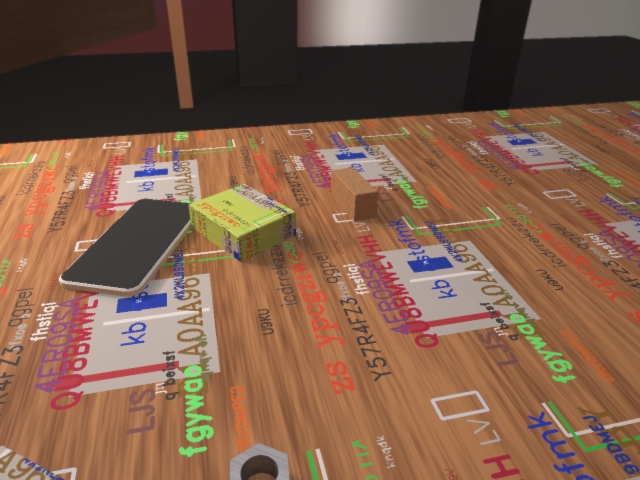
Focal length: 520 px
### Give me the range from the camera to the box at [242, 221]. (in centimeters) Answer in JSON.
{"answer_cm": 49.0}

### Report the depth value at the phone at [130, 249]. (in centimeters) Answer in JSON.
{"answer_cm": 48.3}

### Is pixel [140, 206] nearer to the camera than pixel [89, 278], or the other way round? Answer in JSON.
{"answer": "pixel [89, 278]"}

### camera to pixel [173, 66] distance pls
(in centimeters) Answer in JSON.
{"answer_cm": 407.0}

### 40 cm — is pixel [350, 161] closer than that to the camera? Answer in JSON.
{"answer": false}

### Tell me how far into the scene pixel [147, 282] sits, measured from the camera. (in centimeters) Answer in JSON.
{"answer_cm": 44.9}

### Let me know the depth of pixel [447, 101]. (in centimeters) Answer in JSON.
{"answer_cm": 343.0}

